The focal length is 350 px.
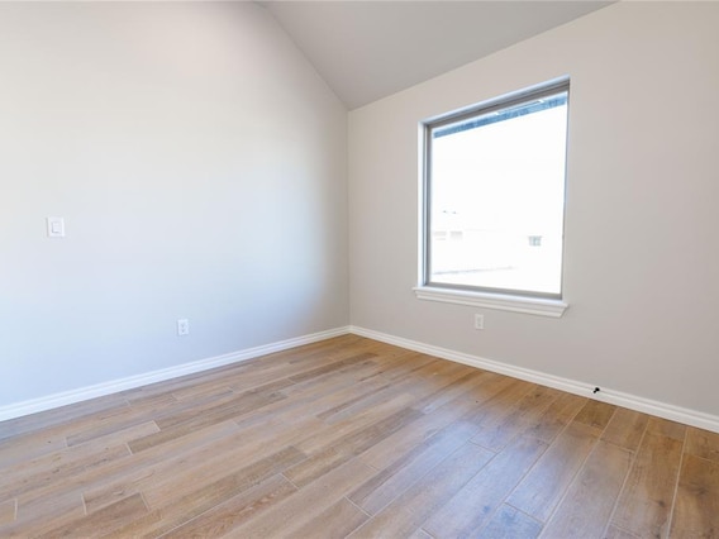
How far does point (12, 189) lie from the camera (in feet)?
6.47

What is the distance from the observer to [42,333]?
2.10 meters

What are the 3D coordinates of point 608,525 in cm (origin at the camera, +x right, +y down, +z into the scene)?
(87, 90, 125)

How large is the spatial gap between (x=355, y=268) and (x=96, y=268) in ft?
7.37

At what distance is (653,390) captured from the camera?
2031mm

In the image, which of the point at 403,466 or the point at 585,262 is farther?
the point at 585,262

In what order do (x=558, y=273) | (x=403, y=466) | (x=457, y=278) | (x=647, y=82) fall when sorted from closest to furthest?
(x=403, y=466) < (x=647, y=82) < (x=558, y=273) < (x=457, y=278)

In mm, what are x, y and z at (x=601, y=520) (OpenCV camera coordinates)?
(867, 900, 1274)

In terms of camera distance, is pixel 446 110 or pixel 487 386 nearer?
pixel 487 386

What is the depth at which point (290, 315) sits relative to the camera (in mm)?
3326

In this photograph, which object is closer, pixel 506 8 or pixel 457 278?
pixel 506 8

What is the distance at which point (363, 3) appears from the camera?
264 centimetres

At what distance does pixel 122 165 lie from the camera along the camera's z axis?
233 cm

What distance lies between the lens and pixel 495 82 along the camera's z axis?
257 cm

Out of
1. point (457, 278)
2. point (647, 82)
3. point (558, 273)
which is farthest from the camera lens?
point (457, 278)

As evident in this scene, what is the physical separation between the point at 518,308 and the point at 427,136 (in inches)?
67.0

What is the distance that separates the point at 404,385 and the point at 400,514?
3.83 ft

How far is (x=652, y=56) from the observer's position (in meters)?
1.94

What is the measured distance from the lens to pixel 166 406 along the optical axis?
2152 millimetres

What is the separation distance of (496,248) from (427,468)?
1.88m

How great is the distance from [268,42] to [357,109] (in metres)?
1.01

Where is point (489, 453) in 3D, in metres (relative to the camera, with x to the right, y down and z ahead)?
(0.61, 0.87, 1.67)

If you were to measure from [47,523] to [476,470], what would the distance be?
167 centimetres
